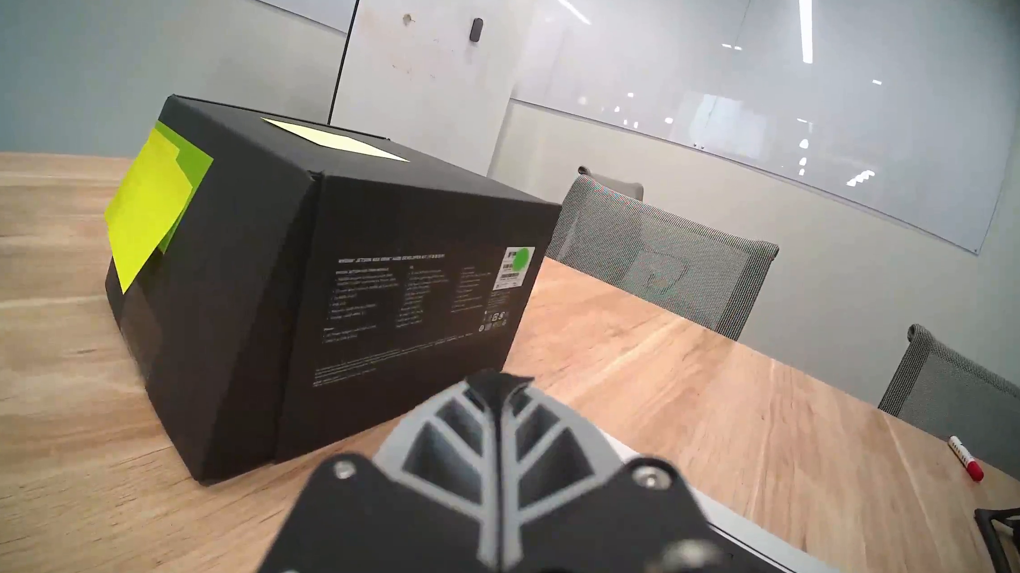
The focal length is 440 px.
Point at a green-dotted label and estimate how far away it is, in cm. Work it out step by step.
Position in the image: (517, 260)
Endpoints: (506, 288), (521, 247)
Apparent size = sqrt((521 - 506)**2 + (288 - 247)**2) = 44 px
Real size ~ 3.3 cm
Depth = focal length * real size / apparent size = 440 * 3.3 / 44 = 33.0 cm
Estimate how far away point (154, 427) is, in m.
0.20
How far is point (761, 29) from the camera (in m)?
2.07
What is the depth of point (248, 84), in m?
1.83
